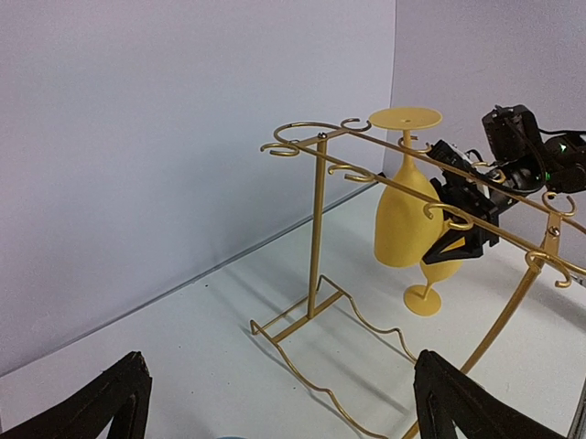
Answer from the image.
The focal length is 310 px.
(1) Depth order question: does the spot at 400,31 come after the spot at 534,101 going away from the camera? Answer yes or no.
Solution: Yes
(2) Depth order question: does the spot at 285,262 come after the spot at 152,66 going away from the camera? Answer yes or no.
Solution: Yes
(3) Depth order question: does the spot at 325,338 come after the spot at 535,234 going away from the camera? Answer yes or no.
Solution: No
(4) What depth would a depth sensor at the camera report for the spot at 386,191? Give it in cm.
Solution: About 33.7 centimetres
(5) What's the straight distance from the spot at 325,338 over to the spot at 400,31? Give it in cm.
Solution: About 76.4 centimetres
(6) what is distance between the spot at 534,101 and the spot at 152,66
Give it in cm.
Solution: About 76.7 centimetres
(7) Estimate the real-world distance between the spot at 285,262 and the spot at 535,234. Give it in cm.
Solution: About 64.4 centimetres
